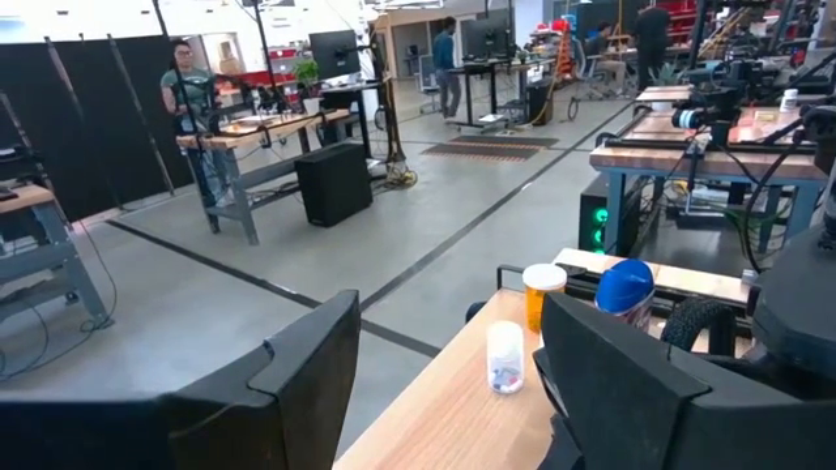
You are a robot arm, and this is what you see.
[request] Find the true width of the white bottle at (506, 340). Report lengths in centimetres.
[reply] around 3.2 cm
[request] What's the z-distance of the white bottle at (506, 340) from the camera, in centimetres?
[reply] around 38.1 cm
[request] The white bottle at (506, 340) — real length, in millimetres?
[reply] around 68 mm
